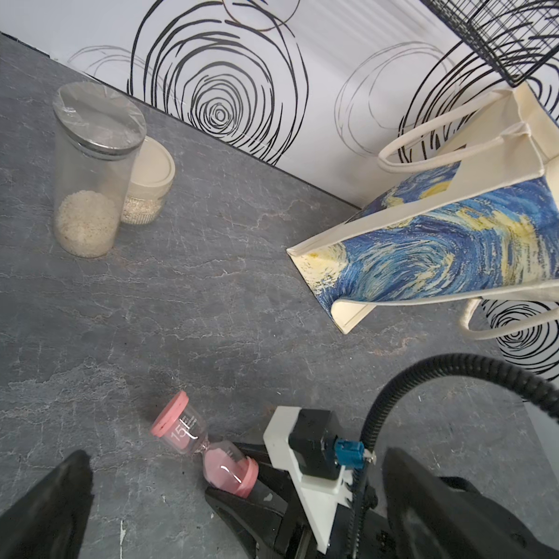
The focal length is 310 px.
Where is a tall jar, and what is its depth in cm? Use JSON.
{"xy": [100, 123], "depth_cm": 24.5}
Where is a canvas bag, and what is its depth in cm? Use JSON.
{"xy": [467, 234], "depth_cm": 37.3}
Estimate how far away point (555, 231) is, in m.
0.32
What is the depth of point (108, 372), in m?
0.31
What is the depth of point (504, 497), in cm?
49.5
